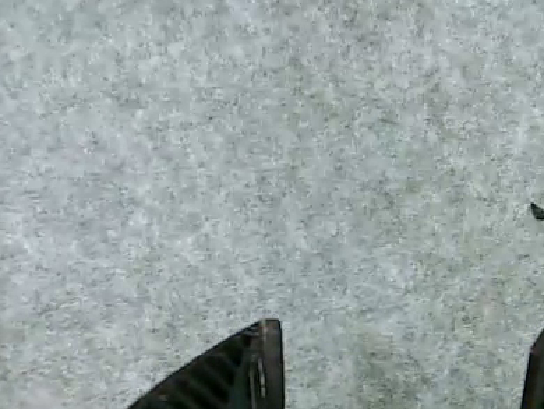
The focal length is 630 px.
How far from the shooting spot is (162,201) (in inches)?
7.25

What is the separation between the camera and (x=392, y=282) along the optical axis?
0.596ft

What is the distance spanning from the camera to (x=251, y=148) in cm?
18.3

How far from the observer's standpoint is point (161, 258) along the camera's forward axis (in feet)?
0.606

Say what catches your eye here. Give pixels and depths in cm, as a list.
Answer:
- table (297,77): 18.2 cm

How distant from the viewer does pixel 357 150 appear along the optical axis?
0.595ft

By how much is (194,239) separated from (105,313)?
0.034m

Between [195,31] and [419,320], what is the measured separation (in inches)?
4.10

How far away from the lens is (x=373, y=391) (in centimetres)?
18.2

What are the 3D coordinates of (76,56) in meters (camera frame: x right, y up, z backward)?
(-0.055, 0.041, -0.185)

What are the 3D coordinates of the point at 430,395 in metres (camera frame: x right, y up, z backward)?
(0.046, -0.056, -0.182)

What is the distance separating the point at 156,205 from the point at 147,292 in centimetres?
2.5

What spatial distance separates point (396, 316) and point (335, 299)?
0.019 metres

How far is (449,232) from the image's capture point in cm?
18.1

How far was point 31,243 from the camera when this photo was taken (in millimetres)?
187
